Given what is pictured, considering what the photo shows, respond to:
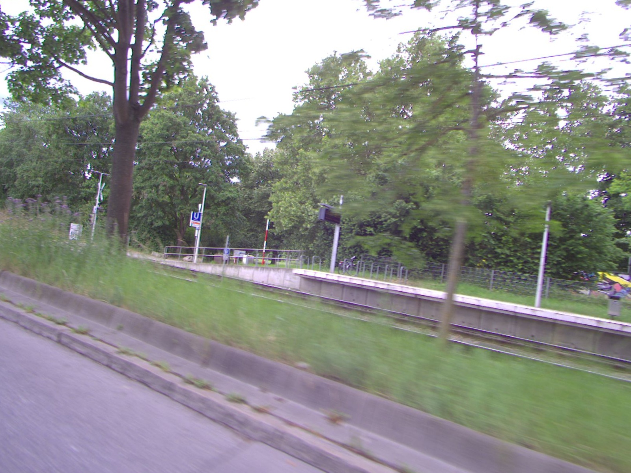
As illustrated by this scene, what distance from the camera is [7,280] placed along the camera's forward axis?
6412 millimetres

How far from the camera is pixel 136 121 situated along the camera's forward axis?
9.44 metres

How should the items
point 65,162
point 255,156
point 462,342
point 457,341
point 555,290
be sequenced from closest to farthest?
point 457,341, point 462,342, point 555,290, point 65,162, point 255,156

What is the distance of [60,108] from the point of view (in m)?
12.7

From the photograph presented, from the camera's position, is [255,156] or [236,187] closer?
[236,187]

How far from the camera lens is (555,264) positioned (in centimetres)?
1879

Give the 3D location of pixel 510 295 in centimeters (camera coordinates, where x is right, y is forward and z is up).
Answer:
(934, 1833, -269)

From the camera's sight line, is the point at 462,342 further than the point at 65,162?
No

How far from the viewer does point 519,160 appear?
3.69 m

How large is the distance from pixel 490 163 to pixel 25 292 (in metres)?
6.70

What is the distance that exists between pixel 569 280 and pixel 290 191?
21.3 meters

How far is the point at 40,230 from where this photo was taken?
8.21m

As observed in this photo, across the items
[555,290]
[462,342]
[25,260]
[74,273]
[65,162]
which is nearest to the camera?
[74,273]

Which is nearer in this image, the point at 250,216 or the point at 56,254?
the point at 56,254

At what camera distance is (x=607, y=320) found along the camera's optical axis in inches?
506

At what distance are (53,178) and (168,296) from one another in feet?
132

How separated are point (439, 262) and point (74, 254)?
19.2 meters

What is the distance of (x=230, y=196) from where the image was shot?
33636 mm

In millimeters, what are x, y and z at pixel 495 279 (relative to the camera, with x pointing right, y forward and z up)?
(9474, 20274, -2164)

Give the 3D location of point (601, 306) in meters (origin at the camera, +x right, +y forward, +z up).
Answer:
(12.56, 16.75, -2.98)

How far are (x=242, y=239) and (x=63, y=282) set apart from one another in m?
37.4

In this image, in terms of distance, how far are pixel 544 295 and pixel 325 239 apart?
1360 cm

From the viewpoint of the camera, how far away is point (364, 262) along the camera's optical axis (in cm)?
2442
